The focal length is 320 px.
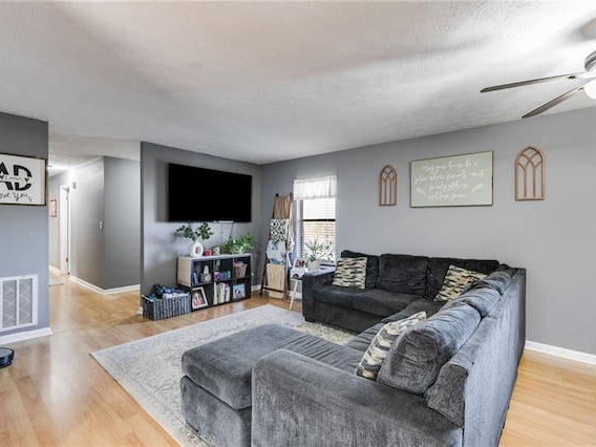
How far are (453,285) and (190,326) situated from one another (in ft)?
10.3

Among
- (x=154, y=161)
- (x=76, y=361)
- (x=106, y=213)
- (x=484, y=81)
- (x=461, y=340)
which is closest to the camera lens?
(x=461, y=340)

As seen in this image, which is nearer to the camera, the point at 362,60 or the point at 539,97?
the point at 362,60

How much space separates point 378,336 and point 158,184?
4.15 m

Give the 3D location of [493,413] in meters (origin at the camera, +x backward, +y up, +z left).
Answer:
(-1.66, -0.98, -1.01)

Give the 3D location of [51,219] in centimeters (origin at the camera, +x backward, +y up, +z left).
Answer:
(-807, 9, 619)

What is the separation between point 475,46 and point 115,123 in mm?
3597

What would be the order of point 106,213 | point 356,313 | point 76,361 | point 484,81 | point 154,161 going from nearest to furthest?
point 484,81, point 76,361, point 356,313, point 154,161, point 106,213

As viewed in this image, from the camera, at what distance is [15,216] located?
342cm

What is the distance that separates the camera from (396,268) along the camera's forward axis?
4.01 m

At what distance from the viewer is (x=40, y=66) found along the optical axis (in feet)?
7.61

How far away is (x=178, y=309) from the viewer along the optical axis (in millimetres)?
4523

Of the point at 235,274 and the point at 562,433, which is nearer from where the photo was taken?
the point at 562,433

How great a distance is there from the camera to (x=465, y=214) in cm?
384

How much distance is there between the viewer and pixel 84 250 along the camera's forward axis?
20.8 feet

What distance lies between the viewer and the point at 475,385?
1.25 metres

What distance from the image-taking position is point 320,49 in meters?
2.08

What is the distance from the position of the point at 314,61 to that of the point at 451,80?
1.15 m

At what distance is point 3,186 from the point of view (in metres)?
3.32

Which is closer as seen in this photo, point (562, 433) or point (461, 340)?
point (461, 340)

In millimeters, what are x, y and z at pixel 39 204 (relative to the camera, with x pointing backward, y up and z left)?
(-3568, 215, 2879)

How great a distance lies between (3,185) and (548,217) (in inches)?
222

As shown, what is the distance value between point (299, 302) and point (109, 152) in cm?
403
